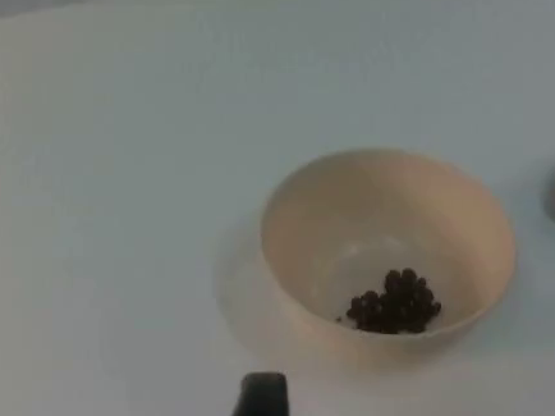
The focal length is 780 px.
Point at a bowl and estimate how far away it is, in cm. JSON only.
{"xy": [357, 215], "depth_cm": 51.9}
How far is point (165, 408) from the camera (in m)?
0.46
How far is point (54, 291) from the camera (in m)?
0.52
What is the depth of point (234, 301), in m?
0.51
